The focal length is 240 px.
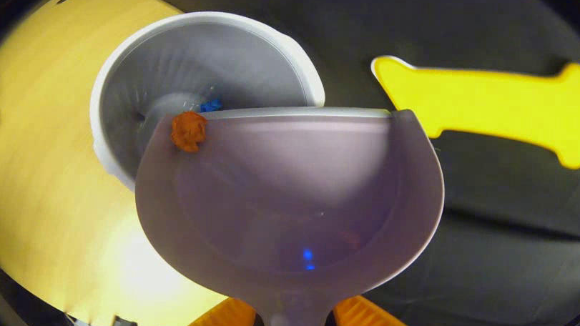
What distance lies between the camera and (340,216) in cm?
17.6

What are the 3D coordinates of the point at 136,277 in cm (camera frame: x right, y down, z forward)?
(-23.1, 18.4, 24.0)

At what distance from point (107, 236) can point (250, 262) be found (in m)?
0.241

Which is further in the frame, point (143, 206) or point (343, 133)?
point (343, 133)

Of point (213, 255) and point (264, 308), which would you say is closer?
point (264, 308)

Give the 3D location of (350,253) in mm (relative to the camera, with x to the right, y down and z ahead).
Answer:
(46, 77, 157)

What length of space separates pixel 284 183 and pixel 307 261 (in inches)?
2.83

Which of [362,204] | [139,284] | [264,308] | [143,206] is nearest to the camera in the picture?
[264,308]

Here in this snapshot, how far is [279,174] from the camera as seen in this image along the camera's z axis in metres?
0.183

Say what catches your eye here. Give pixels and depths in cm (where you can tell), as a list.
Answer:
- pale lilac plastic dustpan (292,209): 18.2 cm
- white ribbed garbage bin (177,73)

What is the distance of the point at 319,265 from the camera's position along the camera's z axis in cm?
15.2

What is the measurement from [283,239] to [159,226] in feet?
0.309

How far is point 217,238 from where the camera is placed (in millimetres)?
163

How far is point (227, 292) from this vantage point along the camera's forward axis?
107 mm

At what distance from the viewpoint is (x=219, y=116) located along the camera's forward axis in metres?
0.185

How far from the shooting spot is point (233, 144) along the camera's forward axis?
0.183 meters

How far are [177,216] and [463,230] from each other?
50.6 centimetres

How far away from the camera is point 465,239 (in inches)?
13.85
